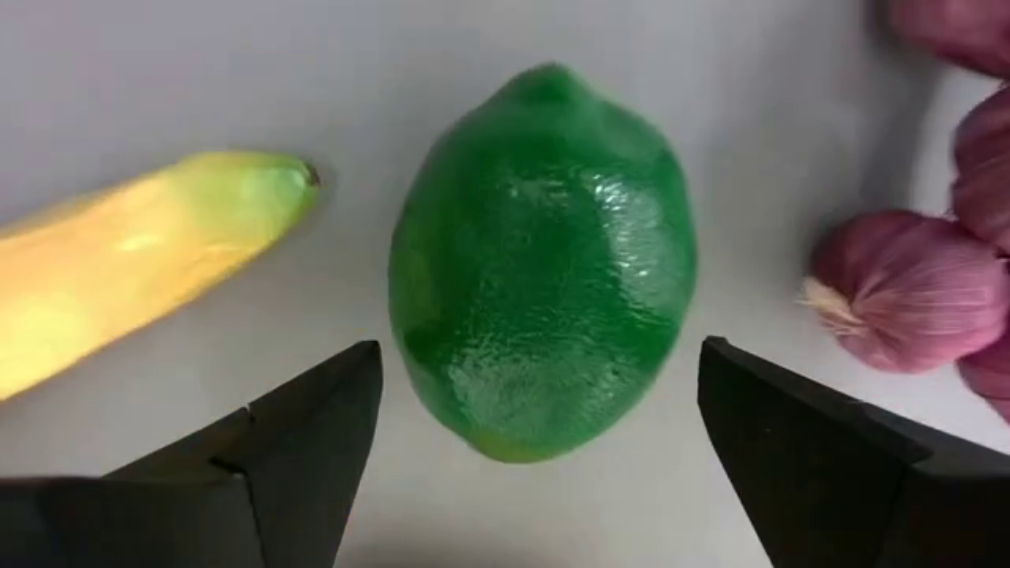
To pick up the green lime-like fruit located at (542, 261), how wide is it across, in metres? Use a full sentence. The green lime-like fruit located at (542, 261) is roughly 0.063 metres across.
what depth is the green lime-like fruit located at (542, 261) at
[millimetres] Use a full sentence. Measured from the camera, the green lime-like fruit located at (542, 261) is 91 millimetres away.
